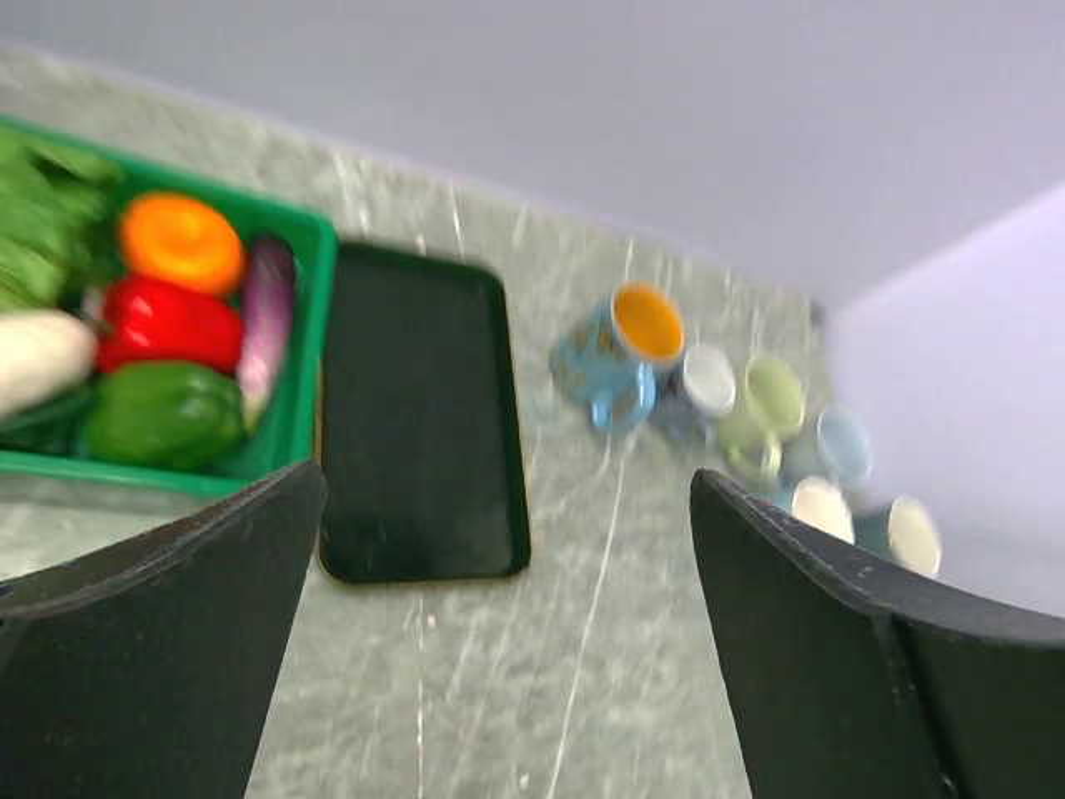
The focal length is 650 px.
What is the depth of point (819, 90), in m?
0.618
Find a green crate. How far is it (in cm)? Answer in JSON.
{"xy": [283, 440], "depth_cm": 48.6}
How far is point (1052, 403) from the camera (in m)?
0.714
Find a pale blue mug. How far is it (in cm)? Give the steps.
Position in the image: (611, 357)
Endpoints: (577, 402), (677, 311)
Apparent size = √((677 - 577)² + (402 - 311)²) = 135 px
Actual size ≈ 13.1 cm
Depth = focal length × actual size / apparent size = 650 × 13.1 / 135 = 63.1 cm
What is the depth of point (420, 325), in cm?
61.5
